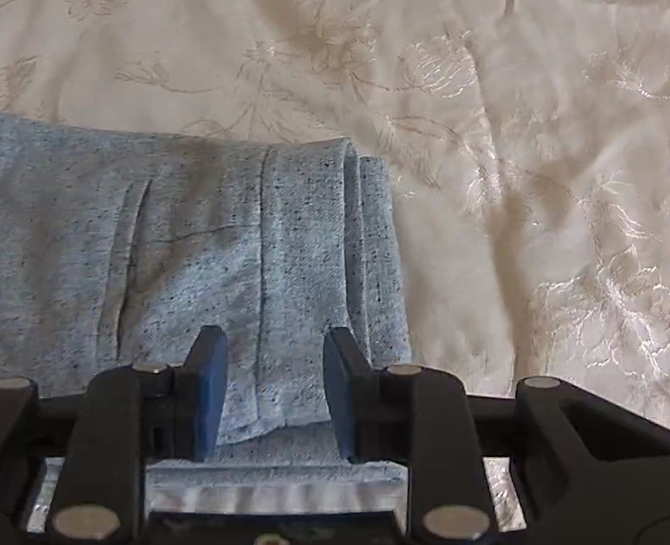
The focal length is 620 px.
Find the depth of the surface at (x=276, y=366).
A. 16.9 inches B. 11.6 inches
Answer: B
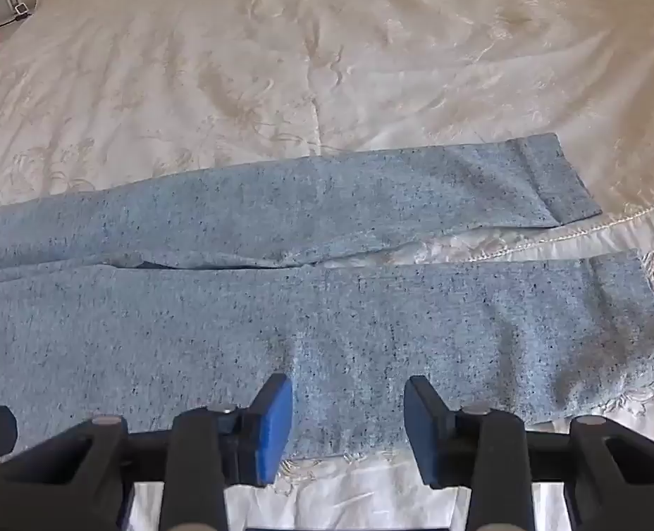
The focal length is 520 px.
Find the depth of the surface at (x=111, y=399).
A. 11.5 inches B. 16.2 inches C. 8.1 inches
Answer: B
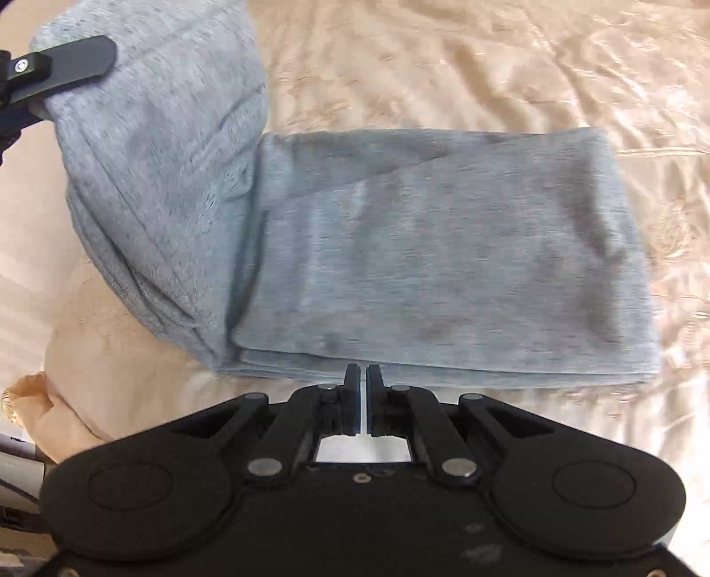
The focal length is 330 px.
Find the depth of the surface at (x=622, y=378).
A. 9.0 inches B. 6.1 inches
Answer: B
